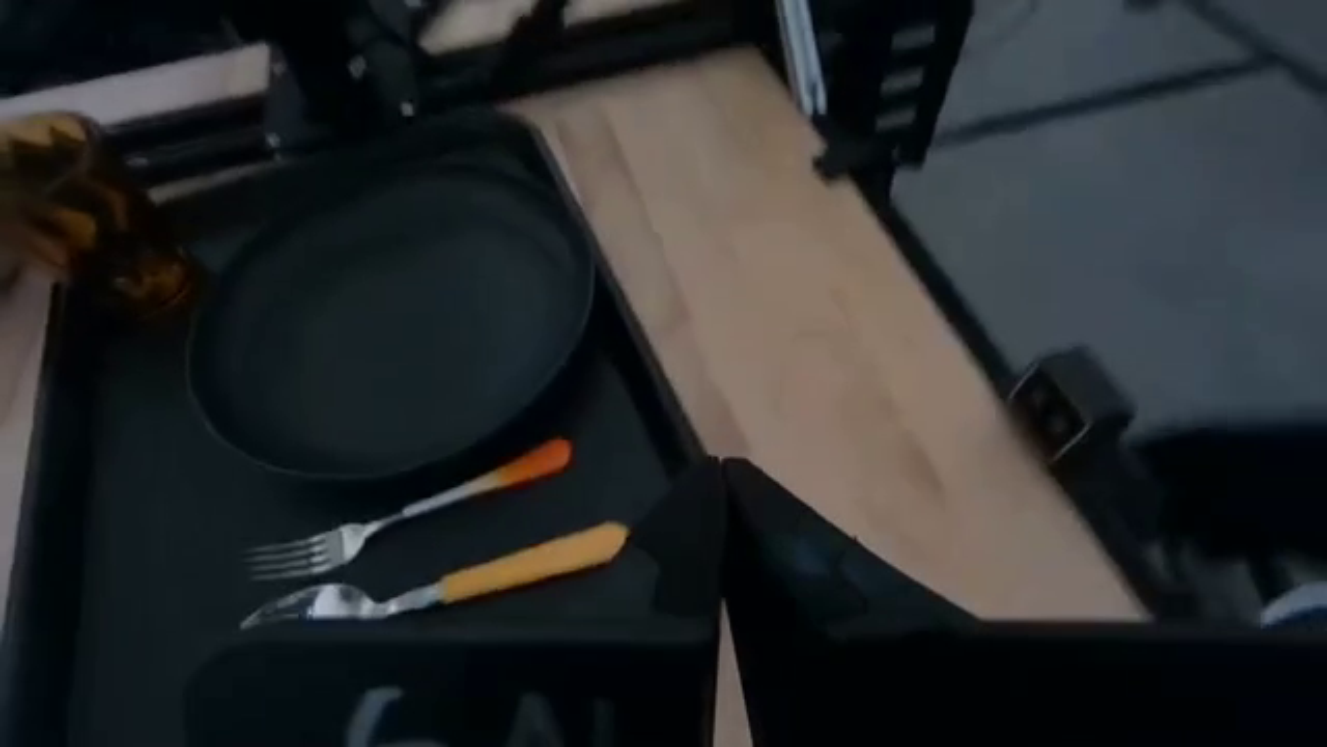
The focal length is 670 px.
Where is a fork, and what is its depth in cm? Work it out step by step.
Position in the image: (297, 559)
Edge pixels: (252, 573), (568, 459)
Apparent size = √((568 - 252)² + (573 - 459)²) = 336 px
Actual size ≈ 18.0 cm
Distance = focal length · actual size / apparent size = 670 · 18.0 / 336 = 35.9 cm
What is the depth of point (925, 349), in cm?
41.4
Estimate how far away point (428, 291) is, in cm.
46.2
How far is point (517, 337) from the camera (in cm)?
43.6
